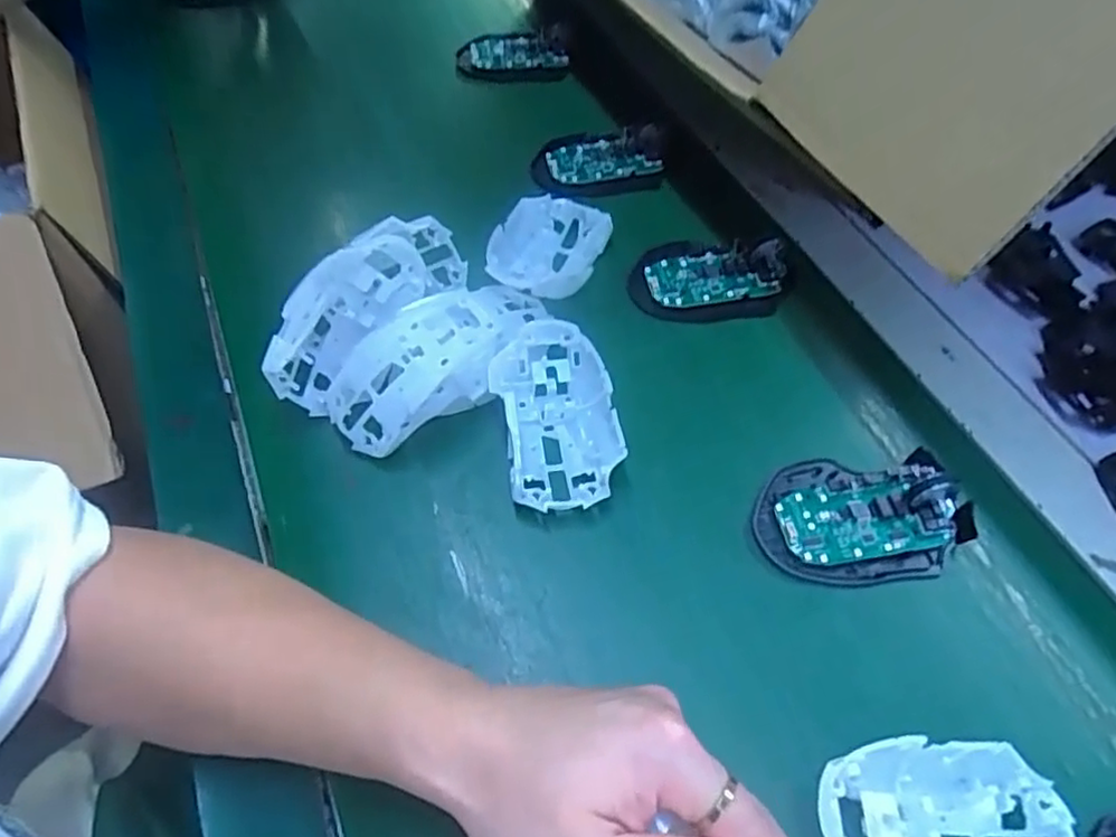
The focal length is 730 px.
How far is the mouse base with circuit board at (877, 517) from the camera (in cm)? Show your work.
Edge pixels: (752, 534), (974, 509)
Real span ≈ 12.5 cm
Apparent span = sqrt((974 - 752)^2 + (534 - 509)^2) = 223 px
Distance = focal length * real span / apparent span = 730 * 12.5 / 223 = 40.9 cm
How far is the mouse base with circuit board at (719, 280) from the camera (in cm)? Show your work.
Edge pixels: (627, 285), (791, 278)
Real span ≈ 11.4 cm
Apparent span = sqrt((791 - 627)^2 + (285 - 278)^2) = 164 px
Distance = focal length * real span / apparent span = 730 * 11.4 / 164 = 50.7 cm
